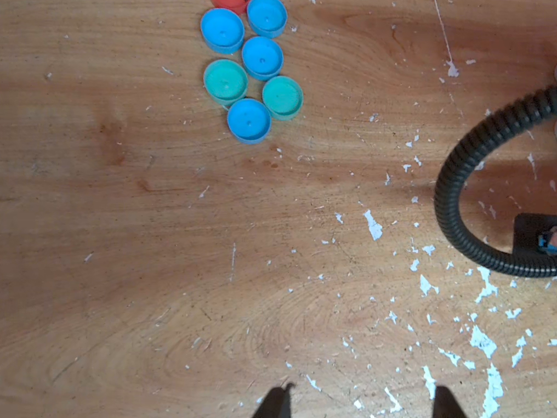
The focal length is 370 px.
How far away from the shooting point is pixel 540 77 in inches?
11.16

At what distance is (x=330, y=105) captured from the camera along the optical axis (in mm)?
257

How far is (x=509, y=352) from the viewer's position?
0.242m

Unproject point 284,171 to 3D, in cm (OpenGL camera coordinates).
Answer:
(0.6, 2.3, -24.5)

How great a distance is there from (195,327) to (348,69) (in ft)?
0.617

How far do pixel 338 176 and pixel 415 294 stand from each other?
0.303 ft

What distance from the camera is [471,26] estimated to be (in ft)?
0.928

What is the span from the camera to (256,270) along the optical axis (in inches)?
9.22

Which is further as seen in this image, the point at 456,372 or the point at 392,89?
the point at 392,89

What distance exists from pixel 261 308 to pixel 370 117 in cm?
14.3

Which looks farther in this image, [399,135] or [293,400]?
[399,135]

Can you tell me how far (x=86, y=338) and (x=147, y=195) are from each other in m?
0.076

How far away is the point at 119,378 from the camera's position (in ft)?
0.719

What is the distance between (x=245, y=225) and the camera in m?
0.238

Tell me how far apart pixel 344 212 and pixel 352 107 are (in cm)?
7.2

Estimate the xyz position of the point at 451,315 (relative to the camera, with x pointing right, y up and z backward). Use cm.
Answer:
(12.1, -7.0, -24.2)

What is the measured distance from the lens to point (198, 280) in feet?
0.756

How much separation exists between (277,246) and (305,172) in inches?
1.94

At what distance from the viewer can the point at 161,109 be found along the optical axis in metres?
0.244

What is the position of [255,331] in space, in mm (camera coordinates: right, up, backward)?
(-11, -68, -229)
